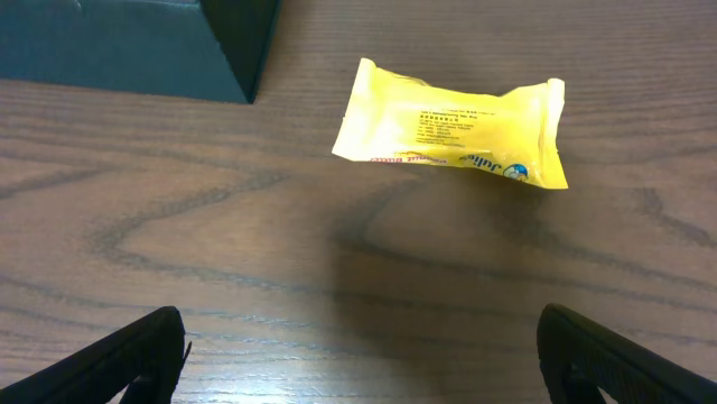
**What's the camera's distance to the yellow sachet at (454, 125)? Use m.**
0.198 meters

**Pixel (387, 153) is how far from the camera? Use m.**
0.208 meters

**At what distance from the camera does pixel (115, 76) appear? Use m.**
0.222 meters

